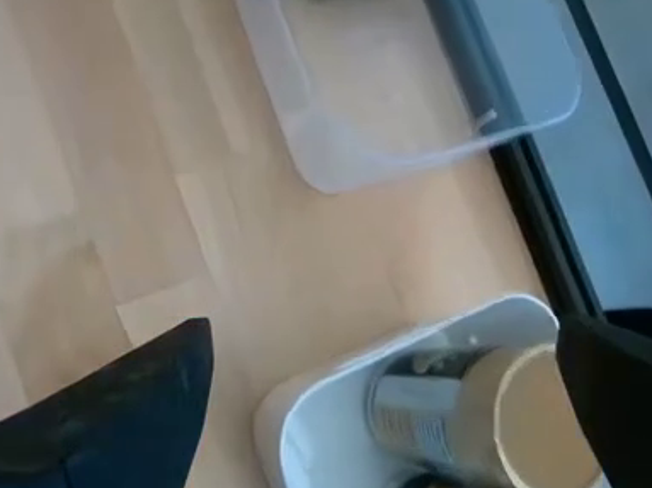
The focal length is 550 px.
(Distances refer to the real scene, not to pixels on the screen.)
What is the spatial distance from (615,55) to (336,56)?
163.3cm

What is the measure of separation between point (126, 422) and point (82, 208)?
217 mm

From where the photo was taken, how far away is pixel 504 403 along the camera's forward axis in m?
0.193

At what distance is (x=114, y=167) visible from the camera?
0.273 m

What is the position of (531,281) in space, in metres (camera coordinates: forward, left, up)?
(0.347, -0.130, -0.024)

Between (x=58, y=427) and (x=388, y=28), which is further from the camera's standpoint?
(x=388, y=28)

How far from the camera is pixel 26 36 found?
0.890 feet

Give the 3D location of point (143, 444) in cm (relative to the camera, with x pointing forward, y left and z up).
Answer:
(7.6, 2.5, -2.8)

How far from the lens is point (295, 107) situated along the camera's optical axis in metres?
0.291

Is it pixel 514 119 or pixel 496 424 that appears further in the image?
pixel 514 119

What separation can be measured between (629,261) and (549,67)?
140.8 cm

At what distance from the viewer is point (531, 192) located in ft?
1.123

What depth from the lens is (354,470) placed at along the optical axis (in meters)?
0.279

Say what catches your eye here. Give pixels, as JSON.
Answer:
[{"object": "tray", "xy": [327, 395]}]

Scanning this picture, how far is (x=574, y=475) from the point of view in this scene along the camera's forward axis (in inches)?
7.65

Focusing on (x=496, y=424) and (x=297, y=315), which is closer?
(x=496, y=424)

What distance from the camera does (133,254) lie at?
0.268 metres

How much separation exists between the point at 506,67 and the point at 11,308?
0.954 feet
